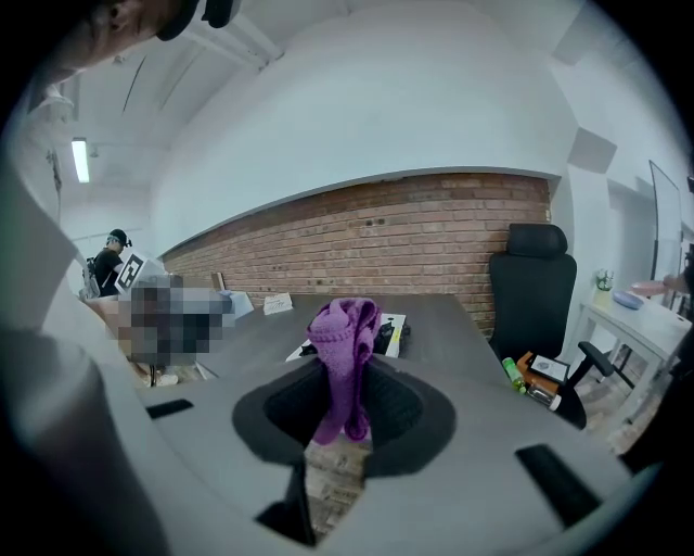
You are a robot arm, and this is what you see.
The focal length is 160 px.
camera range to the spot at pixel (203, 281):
180.1 centimetres
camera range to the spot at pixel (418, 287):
92.6 centimetres
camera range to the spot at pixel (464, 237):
77.6 centimetres
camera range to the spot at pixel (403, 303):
84.6 centimetres
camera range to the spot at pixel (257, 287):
139.1 centimetres
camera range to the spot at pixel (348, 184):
84.1 centimetres
